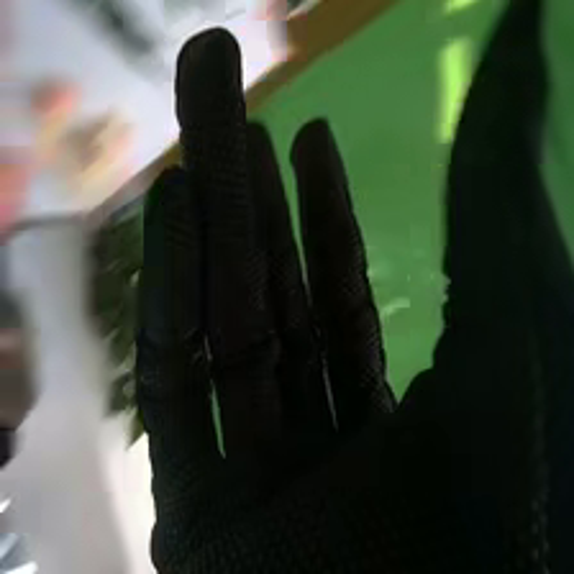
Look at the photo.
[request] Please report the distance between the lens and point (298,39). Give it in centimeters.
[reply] Its depth is about 31.5 cm.
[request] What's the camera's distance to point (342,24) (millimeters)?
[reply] That's 336 mm.
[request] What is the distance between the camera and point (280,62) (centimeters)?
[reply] The camera is 33.6 cm from point (280,62).
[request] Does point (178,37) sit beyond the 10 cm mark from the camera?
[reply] Yes.
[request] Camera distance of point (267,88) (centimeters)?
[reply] Maybe 37.3 cm.
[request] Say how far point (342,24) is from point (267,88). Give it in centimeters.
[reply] Estimated: 10.1 cm.
